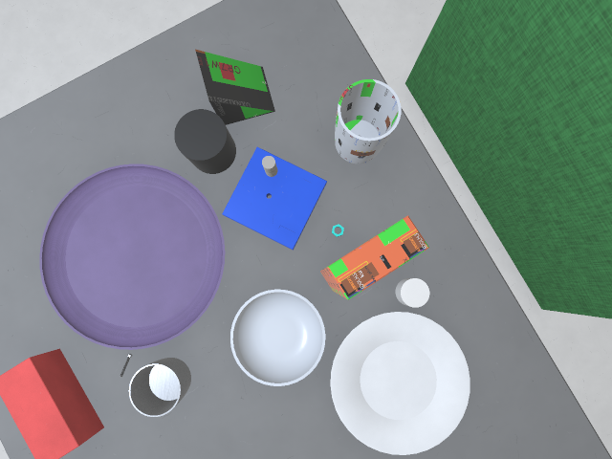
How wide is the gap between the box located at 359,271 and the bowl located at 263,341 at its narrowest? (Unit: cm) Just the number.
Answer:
2.6
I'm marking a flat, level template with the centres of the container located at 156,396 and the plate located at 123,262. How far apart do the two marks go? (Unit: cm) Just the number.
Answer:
14.4
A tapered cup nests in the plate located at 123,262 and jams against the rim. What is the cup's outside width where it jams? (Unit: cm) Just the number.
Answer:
20.2
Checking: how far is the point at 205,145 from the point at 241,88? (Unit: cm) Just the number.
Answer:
8.4
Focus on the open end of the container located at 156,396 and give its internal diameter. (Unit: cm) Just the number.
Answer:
4.9
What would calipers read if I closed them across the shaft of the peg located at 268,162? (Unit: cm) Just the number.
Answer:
1.4
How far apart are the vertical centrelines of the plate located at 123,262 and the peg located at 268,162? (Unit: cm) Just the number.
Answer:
18.2
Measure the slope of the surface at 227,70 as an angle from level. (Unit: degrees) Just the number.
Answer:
51
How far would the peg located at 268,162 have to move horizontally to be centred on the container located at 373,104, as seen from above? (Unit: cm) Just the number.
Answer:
10.7
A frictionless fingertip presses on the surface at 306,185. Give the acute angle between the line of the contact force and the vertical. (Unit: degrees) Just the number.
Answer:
0
